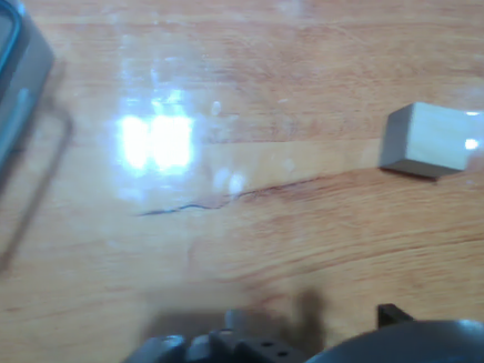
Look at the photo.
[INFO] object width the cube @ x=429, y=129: 6.5 centimetres
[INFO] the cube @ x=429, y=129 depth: 39.9 centimetres
